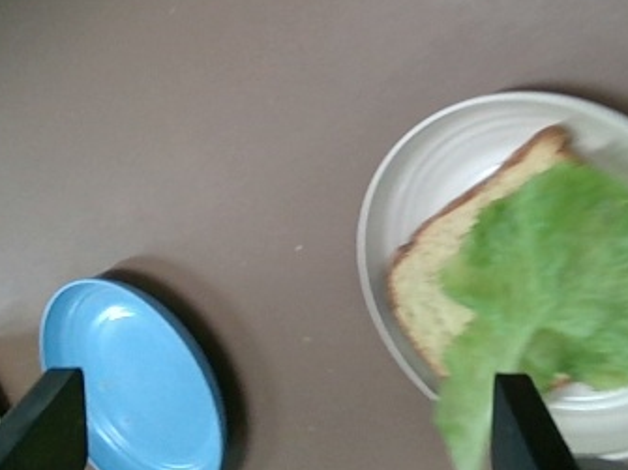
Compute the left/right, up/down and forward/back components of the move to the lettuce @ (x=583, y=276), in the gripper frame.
Move 12.2 cm to the right, 2.7 cm down and 16.5 cm forward.

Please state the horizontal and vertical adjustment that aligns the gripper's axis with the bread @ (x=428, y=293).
To center the bread @ (x=428, y=293) on the tool axis, the gripper moves 5.9 cm to the right and 5.6 cm down.

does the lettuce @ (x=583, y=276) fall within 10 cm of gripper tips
Nope.

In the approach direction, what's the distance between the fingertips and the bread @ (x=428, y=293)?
The bread @ (x=428, y=293) is 22.6 cm ahead.

